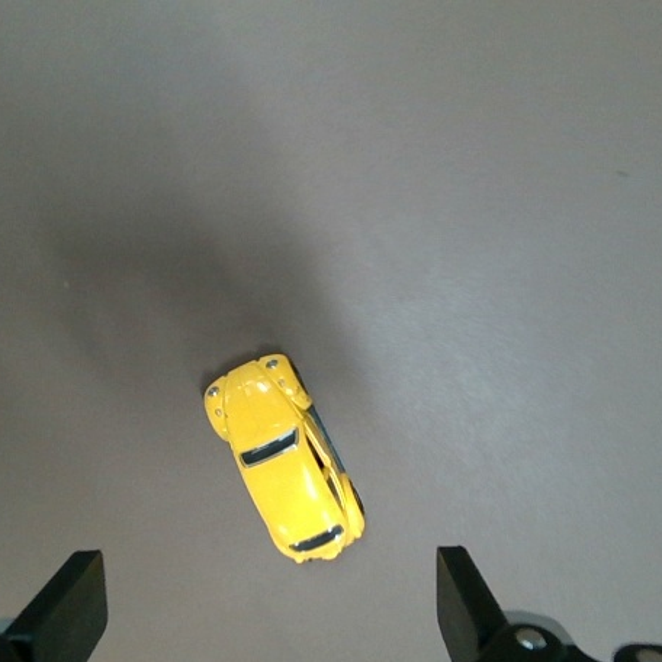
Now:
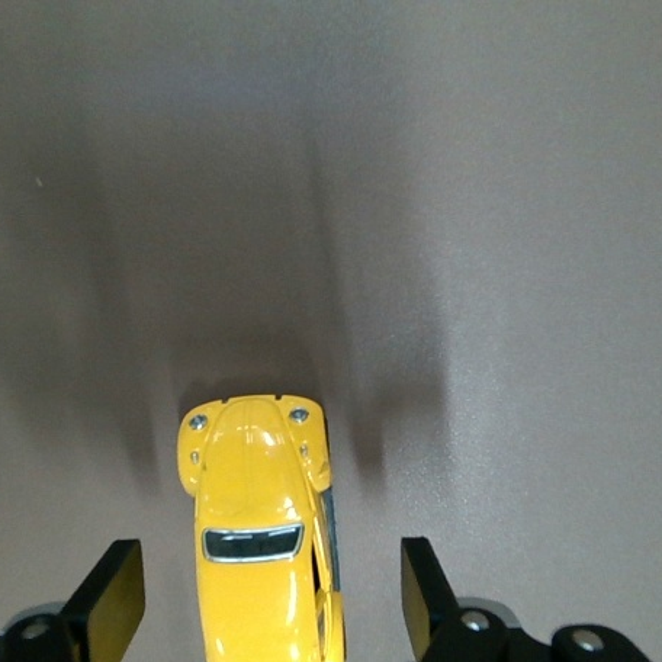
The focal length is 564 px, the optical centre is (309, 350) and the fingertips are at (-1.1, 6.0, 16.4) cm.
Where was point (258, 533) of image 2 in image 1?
[272, 442]
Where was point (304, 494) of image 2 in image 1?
[291, 409]
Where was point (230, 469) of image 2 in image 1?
[242, 412]
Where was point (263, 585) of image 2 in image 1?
[284, 471]
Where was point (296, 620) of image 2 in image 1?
[312, 484]
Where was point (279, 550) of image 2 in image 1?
[286, 446]
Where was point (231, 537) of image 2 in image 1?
[256, 451]
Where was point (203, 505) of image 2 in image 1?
[234, 438]
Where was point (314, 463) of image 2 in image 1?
[292, 391]
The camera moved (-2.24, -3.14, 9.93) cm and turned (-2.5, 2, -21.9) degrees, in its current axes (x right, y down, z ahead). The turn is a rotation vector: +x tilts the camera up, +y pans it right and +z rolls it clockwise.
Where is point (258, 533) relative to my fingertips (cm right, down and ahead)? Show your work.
Same point in image 1: (272, 442)
Lens distortion: small
Without the rotation = (272, 442) rotated by (2.5, -2, 21.9) degrees = (226, 394)
Shift in y = 394 - 533 = -139 px
Pixels from centre = 394 - 350 = 44 px
Depth = (focal length * move down - pixels from centre * move ahead) / shift = (564 * (-3.14) - 44 * 9.93) / (-139) = (-1770.96 - 436.92) / (-139) = -2207.88 / (-139) = 15.9 cm
Right of the camera = (x - centre x) * depth / focal length = (258 - 309) * 15.9 / 564 = -1.4 cm
Down from the camera = (y - centre y) * depth / focal length = (533 - 350) * 15.9 / 564 = 5.2 cm
From the fingertips = (right, down, depth) - fingertips = (-1.4, 5.2, 15.9) - (-1.1, 6.0, 16.4) = (-0.3, -0.8, -0.5) cm
Is that point where the fingertips would close? yes
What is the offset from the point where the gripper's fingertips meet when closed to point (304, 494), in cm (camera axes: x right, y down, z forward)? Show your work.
Same point in image 1: (291, 409)
Lens distortion: small
Without the rotation = (291, 409) rotated by (2.5, -2, 21.9) degrees = (256, 370)
Shift in y = 370 - 494 = -124 px
Pixels from centre = 370 - 350 = 20 px
Depth = (focal length * move down - pixels from centre * move ahead) / shift = (564 * (-3.14) - 20 * 9.93) / (-124) = (-1770.96 - 198.6) / (-124) = -1969.56 / (-124) = 15.9 cm
Right of the camera = (x - centre x) * depth / focal length = (304 - 309) * 15.9 / 564 = -0.1 cm
Down from the camera = (y - centre y) * depth / focal length = (494 - 350) * 15.9 / 564 = 4.1 cm
From the fingertips = (right, down, depth) - fingertips = (-0.1, 4.1, 15.9) - (-1.1, 6.0, 16.4) = (1.0, -1.9, -0.5) cm
Is that point where the fingertips would close? no
